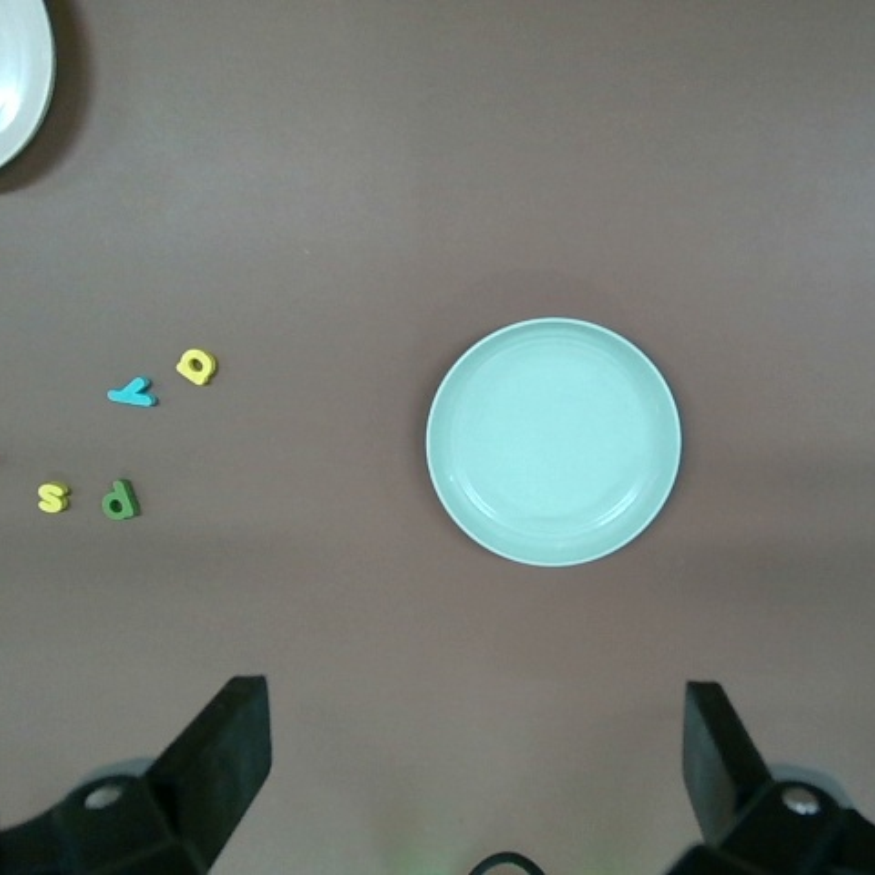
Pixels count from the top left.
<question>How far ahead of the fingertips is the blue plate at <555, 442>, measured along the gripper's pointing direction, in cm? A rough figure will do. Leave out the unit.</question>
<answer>41</answer>
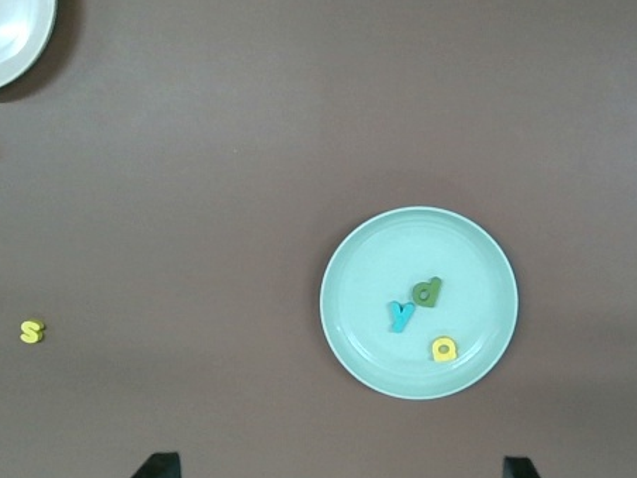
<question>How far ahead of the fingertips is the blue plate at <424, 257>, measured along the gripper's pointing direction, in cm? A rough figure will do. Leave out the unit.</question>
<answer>40</answer>
